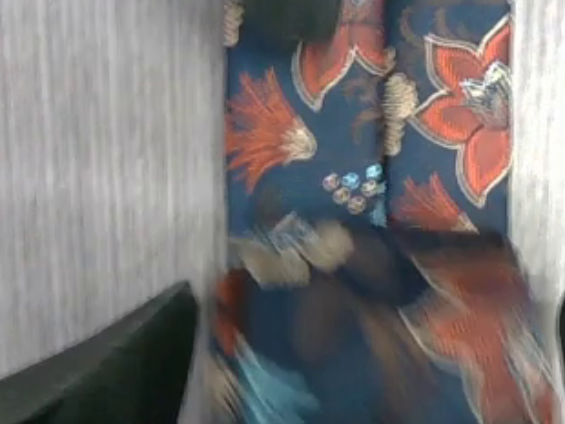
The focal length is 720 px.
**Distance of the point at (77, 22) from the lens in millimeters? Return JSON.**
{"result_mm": 155}

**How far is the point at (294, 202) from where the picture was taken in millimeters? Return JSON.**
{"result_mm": 144}

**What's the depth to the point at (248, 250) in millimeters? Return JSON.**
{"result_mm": 138}

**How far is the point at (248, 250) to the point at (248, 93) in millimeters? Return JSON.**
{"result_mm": 31}

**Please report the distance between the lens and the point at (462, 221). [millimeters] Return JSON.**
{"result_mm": 142}

